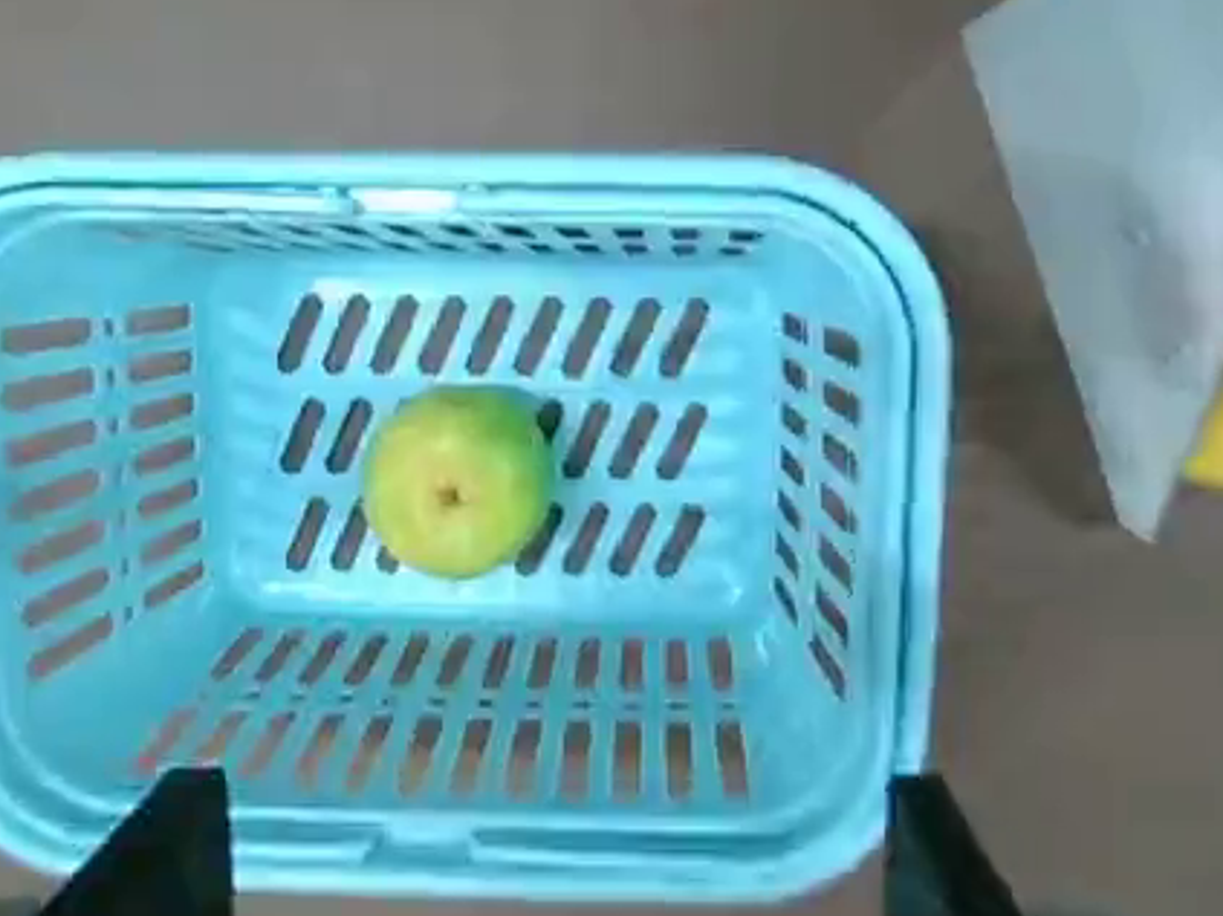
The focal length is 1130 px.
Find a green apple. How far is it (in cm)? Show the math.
Location: (461, 466)
Opposite edges: (458, 388), (458, 576)
Apparent size = 576 - 388 = 188 px
True size: about 7.7 cm
Distance from the camera = focal length * true size / apparent size = 1130 * 7.7 / 188 = 46.3 cm
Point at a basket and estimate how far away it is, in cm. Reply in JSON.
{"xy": [140, 353], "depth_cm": 45.6}
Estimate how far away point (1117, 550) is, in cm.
51.3
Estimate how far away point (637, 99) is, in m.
0.49
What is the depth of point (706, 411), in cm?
51.4
